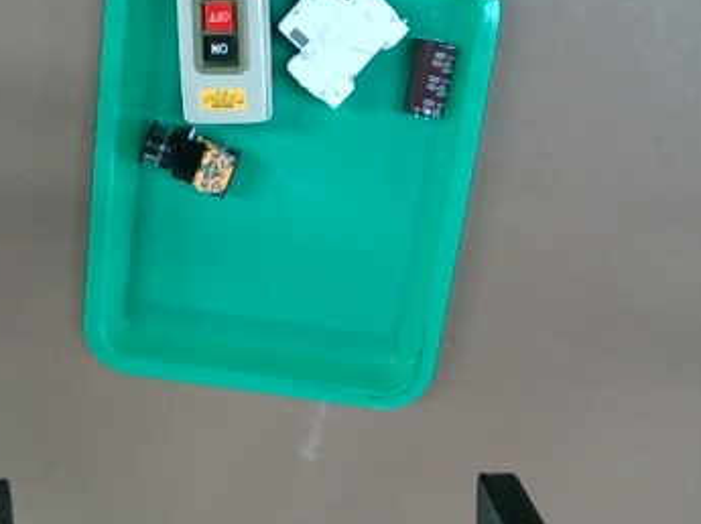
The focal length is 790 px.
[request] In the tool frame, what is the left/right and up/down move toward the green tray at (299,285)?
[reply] Right: 0.4in / down: 1.9in
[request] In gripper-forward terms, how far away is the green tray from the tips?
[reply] Roughly 17.3in
